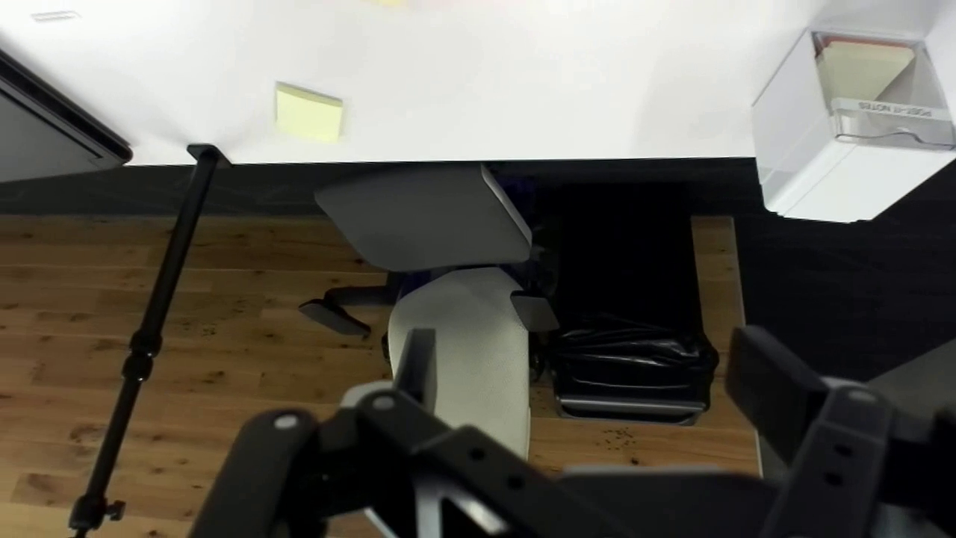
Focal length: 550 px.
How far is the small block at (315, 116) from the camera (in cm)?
68.1
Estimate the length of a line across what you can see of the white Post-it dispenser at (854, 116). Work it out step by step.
Actual size ~ 17.7 cm
Opposite edges: (854, 35), (854, 220)
Size in the image = 220 - 35 = 185 px
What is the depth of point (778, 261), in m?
2.388
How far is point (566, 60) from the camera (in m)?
0.587
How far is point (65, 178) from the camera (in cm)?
268.7
